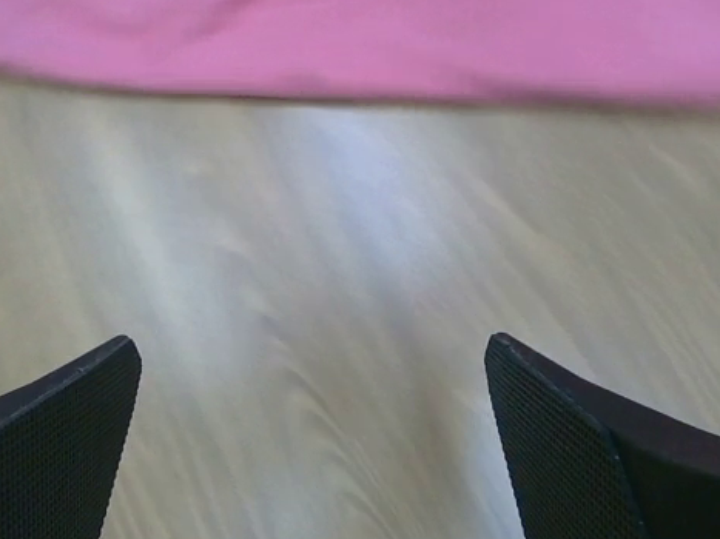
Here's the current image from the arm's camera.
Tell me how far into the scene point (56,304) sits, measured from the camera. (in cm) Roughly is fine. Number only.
30
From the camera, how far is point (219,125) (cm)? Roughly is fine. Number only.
30
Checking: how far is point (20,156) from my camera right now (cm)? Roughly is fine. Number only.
31
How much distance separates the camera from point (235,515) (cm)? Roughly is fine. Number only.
27
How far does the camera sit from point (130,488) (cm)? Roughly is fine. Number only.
28
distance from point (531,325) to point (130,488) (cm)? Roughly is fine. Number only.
20
